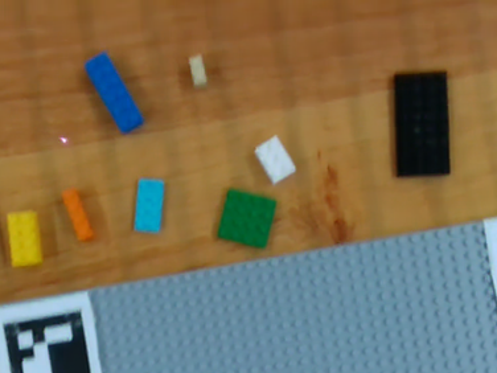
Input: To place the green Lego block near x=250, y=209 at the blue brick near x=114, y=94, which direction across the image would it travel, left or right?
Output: Left
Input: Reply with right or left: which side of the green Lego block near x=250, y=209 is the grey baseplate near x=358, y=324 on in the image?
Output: Right
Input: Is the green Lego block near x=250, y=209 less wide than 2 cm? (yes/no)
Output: No
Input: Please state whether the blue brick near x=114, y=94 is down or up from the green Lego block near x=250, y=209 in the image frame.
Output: Up
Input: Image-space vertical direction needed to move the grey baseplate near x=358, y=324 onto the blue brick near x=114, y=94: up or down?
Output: Up
